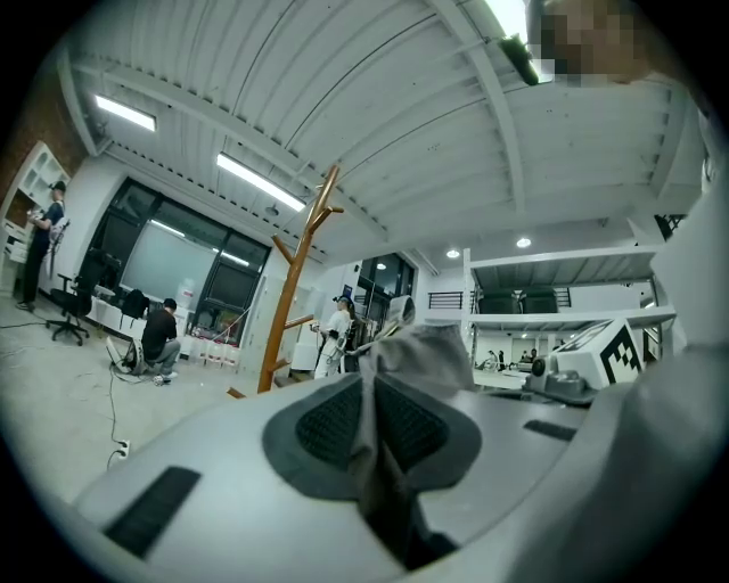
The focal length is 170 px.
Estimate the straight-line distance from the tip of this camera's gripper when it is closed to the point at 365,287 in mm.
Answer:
5256

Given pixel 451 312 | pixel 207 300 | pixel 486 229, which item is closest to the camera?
pixel 486 229

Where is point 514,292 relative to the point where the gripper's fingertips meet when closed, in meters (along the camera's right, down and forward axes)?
(1.063, -0.043, 0.891)

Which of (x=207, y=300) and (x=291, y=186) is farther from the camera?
(x=207, y=300)

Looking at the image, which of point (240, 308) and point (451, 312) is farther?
point (451, 312)

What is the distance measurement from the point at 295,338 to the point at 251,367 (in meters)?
0.89

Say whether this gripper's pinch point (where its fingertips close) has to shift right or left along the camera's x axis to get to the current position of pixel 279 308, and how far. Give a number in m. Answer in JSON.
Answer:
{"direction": "left", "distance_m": 0.221}

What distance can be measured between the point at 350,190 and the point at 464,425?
2351 millimetres

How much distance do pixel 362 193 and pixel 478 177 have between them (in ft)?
4.46

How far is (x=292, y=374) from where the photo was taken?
2.78 meters

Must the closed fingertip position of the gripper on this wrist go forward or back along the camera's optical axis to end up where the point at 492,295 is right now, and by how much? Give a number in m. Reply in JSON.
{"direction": "forward", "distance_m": 0.996}

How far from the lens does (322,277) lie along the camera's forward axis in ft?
12.66

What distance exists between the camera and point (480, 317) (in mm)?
1037

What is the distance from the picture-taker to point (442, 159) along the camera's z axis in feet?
4.46

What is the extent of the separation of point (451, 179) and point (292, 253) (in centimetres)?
310.1

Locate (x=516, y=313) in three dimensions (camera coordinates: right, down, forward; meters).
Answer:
(1.057, 0.162, 0.960)

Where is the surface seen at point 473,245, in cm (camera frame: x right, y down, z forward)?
(362.6, -152.3, 508.9)

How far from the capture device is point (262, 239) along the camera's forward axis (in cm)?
307.6

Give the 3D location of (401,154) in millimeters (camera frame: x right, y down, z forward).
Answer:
(359, -1350, 1407)

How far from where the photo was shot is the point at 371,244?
2891 millimetres

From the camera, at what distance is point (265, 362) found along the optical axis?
0.36 meters

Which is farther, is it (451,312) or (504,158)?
(451,312)

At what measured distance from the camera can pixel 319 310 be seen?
135.15 inches

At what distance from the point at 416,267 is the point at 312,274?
4934 mm

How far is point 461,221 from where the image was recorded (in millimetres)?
1889

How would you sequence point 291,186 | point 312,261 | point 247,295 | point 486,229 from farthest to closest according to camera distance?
point 312,261 > point 247,295 > point 291,186 > point 486,229

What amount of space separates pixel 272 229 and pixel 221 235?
102.3 cm
